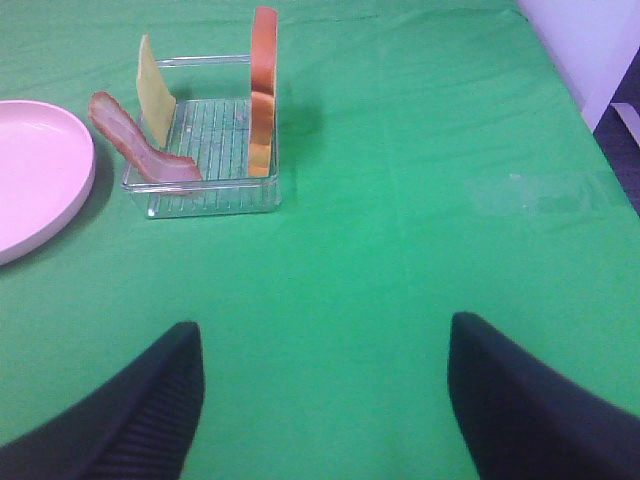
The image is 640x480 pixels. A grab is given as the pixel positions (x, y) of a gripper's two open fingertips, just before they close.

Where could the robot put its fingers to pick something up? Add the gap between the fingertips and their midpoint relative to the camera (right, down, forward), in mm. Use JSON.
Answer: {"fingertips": [[198, 216], [200, 151]], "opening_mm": 84, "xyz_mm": [-113, -37, 470]}

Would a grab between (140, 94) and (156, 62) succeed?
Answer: No

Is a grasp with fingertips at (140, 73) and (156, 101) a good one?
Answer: No

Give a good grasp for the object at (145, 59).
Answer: [[122, 86], [173, 85]]

